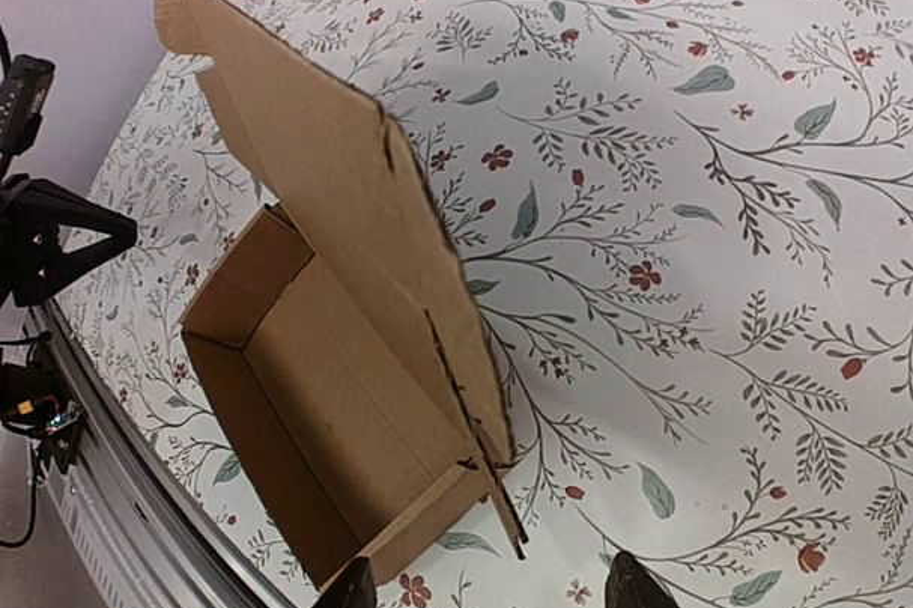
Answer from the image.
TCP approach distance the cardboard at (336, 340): 0.185 metres
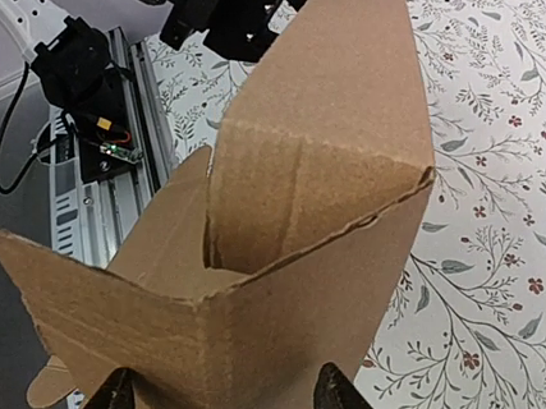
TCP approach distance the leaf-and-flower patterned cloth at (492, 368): 0.125 metres
